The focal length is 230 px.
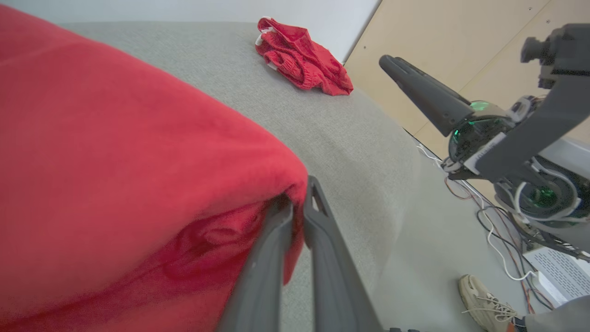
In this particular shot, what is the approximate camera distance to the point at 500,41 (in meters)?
0.761

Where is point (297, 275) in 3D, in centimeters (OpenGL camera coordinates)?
(0.5, -9.8, -19.3)

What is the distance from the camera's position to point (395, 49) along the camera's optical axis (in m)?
0.964

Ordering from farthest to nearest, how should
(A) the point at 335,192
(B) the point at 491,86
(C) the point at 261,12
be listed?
1. (B) the point at 491,86
2. (C) the point at 261,12
3. (A) the point at 335,192

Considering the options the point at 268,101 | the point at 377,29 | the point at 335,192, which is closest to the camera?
the point at 335,192

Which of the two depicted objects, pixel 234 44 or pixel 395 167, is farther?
pixel 234 44

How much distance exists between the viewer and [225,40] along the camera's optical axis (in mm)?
417

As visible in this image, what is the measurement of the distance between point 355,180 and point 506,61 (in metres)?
0.930

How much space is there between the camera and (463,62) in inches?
33.21

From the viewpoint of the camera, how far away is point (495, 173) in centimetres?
14.1

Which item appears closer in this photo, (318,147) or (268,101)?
(318,147)

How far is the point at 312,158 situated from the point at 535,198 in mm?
208

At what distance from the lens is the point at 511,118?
13.5 cm

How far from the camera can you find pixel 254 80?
37.5 cm

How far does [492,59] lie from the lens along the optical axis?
0.799 m

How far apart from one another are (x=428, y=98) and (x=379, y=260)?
7.06 inches

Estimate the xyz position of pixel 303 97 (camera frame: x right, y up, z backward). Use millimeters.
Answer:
(19, 112, -398)

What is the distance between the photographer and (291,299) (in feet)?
0.591

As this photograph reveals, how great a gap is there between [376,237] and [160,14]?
57.3 cm

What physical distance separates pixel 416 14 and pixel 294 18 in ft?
1.659

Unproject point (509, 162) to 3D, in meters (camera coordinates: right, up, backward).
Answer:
(0.136, -0.001, -0.135)

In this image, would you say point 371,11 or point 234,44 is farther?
point 371,11

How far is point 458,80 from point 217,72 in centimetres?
95.4
